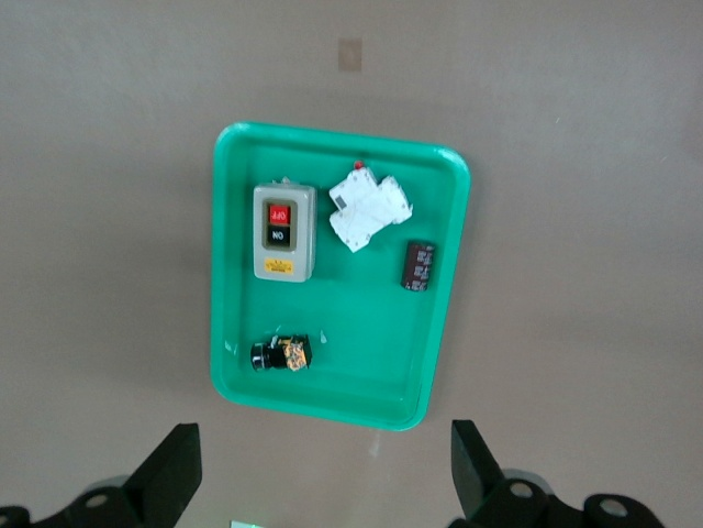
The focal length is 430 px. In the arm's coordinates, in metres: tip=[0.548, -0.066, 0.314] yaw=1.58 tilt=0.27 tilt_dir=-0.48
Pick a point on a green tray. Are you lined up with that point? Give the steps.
Green tray: at (236, 380)
Where the gripper would land: (382, 231)
Error right in the picture ≈ -0.180 m
Error up in the picture ≈ -0.186 m
Picture right, in the arm's axes = (cos(yaw), sin(yaw)) = (cos(1.58), sin(1.58)) = (-0.009, 1.000)
Picture up, in the arm's axes = (-sin(yaw), cos(yaw)) = (-1.000, -0.009)
Move = error right * picture right + error up * picture up = -0.180 * (-0.009, 1.000) + (-0.186) * (-1.000, -0.009) = (0.188, -0.178) m
New position = tip + move = (0.548, -0.066) + (0.188, -0.178) = (0.736, -0.244) m
Length of the move = sqrt(0.188^2 + (-0.178)^2) = 0.259 m
Lined up (within 0.02 m)? 0.259 >= 0.02, so no
